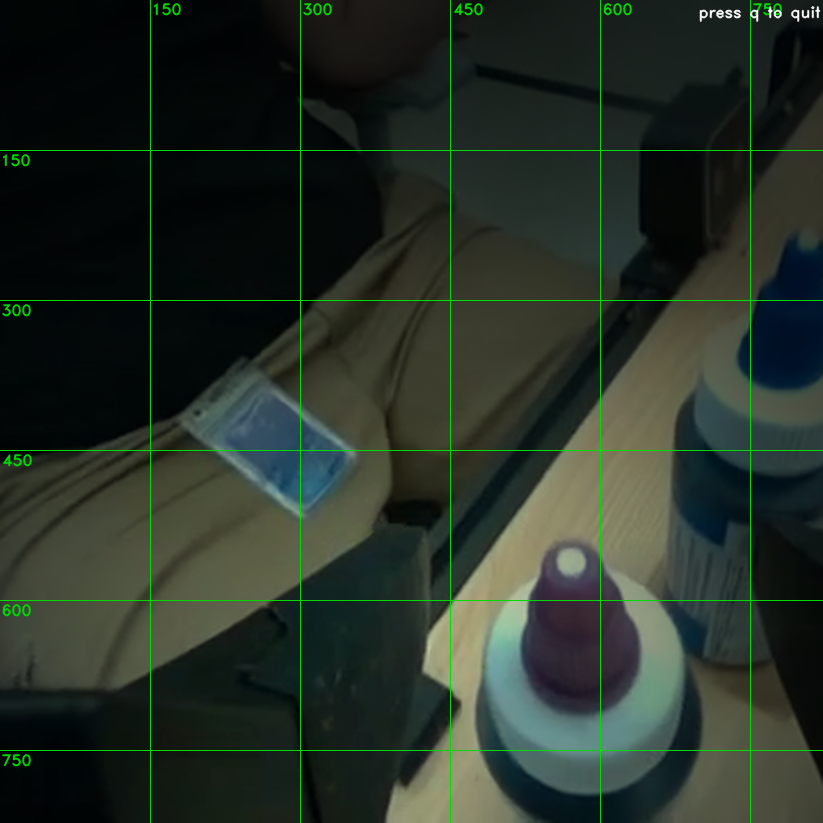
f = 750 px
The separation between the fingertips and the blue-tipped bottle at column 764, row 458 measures 4 cm.
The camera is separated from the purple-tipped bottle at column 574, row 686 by 9 cm.
